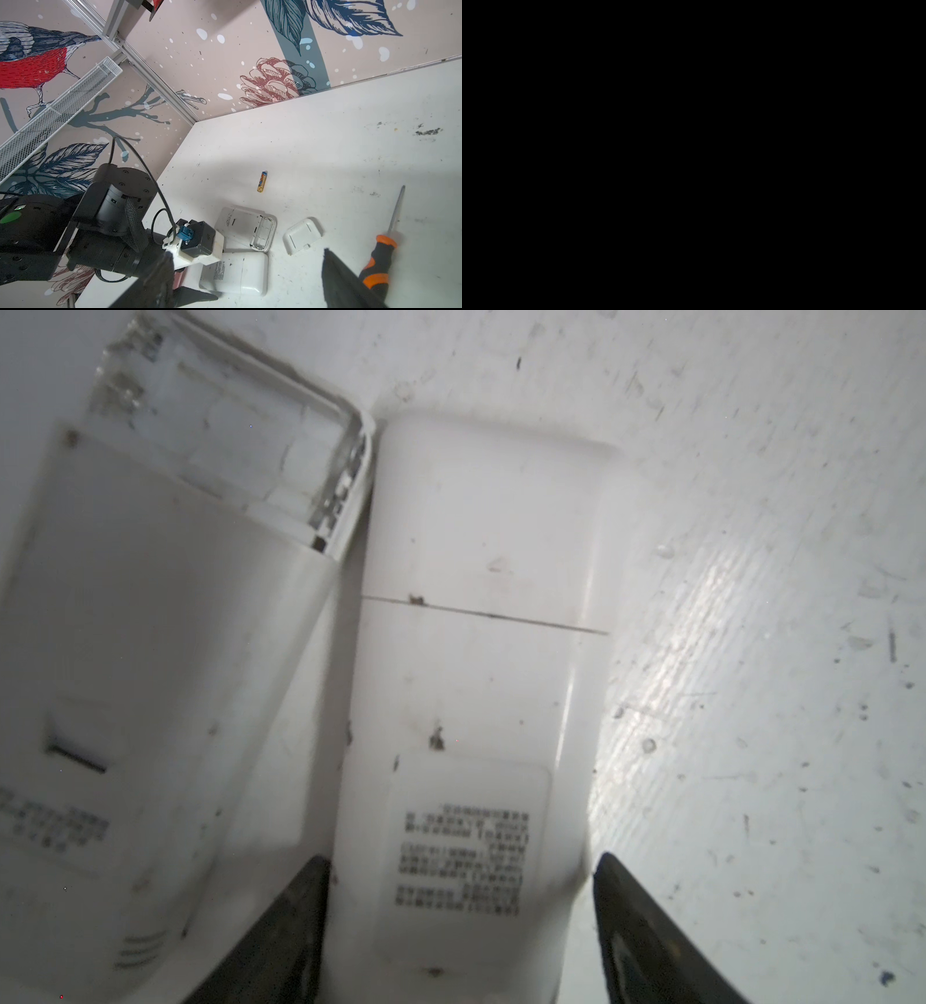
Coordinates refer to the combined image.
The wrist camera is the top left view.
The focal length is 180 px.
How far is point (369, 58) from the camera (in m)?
0.379
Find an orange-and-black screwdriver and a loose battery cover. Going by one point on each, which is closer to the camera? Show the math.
Orange-and-black screwdriver: at (379, 263), depth: about 19.4 cm
Loose battery cover: at (303, 235), depth: about 27.2 cm
Depths: 19.4 < 27.2
Answer: orange-and-black screwdriver
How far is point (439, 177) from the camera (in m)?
0.220
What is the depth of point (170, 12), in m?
0.502
